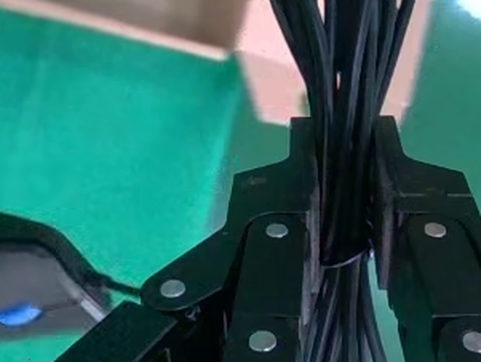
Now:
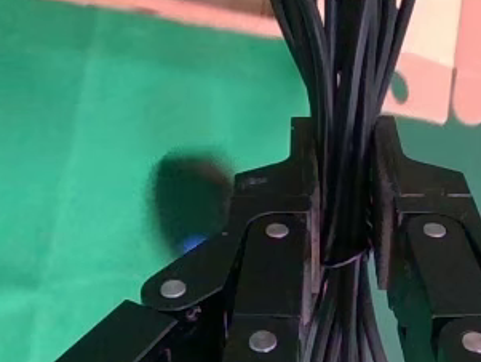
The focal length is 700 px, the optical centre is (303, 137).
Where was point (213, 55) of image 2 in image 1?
[159, 62]
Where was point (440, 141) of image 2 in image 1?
hidden
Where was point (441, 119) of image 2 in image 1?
hidden
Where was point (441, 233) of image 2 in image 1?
on the gripper
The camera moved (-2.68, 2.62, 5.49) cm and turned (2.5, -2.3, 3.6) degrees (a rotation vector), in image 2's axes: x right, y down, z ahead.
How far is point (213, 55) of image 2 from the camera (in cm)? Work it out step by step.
Same point in image 1: (159, 62)
Lens distortion: small
With the camera's turn undone = (159, 62) rotated by (-2.5, 2.3, -3.6) degrees = (185, 101)
Disparity in y = 101 - 55 = 46 px
Pixels from centre = 101 - 137 = -36 px
Depth = (focal length × move down - pixels from centre × move ahead) / disparity = (700 × 2.62 - (-36) × 5.49) / 46 = (1834 - (-197.64)) / 46 = 2031.64 / 46 = 44.2 cm
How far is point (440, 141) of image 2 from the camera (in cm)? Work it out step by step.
Same point in image 1: hidden, so can't triangulate
Estimated depth ≈ 54.6 cm
